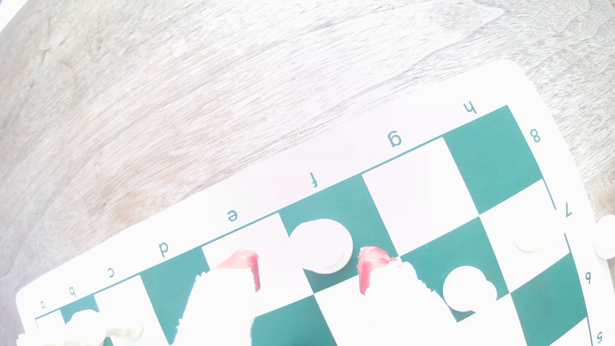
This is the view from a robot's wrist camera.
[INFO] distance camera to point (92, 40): 19.7 cm
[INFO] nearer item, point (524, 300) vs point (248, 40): point (524, 300)
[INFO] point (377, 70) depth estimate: 17.0 cm
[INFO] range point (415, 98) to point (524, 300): 10.2 cm
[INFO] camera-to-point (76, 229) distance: 17.3 cm
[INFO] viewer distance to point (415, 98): 16.4 cm
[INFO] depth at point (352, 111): 16.7 cm
